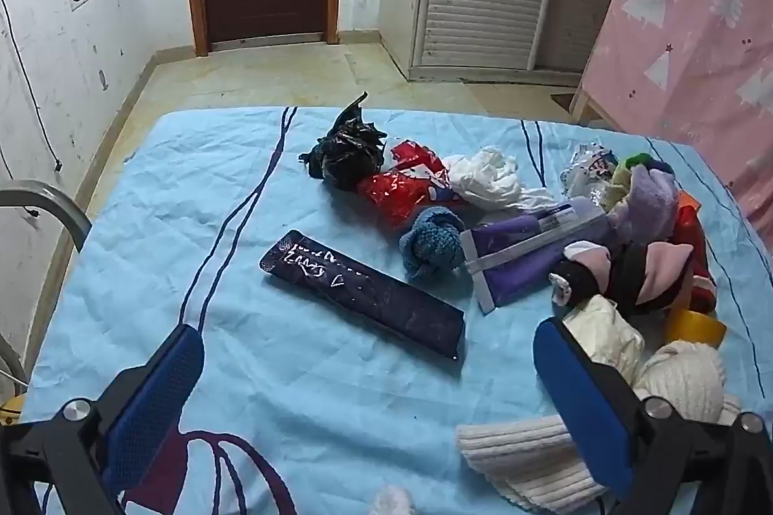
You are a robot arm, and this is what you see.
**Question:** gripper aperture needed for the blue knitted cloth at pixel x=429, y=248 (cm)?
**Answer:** 3.2 cm

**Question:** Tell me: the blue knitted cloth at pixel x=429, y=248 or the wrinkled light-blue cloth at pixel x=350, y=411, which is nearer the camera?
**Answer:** the wrinkled light-blue cloth

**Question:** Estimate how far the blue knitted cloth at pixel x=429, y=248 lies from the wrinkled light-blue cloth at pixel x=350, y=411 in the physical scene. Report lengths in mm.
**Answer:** 88 mm

